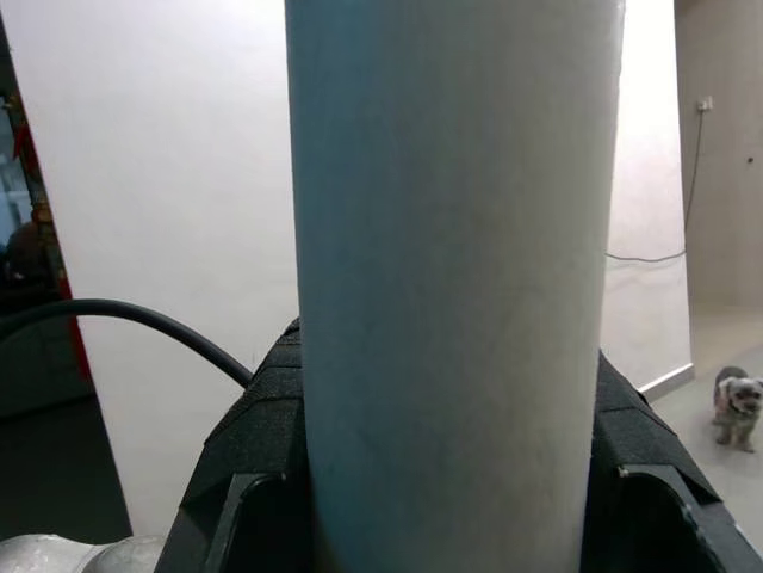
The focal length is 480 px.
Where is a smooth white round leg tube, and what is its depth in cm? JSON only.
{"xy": [454, 119], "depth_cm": 5.5}
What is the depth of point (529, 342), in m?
0.054
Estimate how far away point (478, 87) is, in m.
0.055
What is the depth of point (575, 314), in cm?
5.7
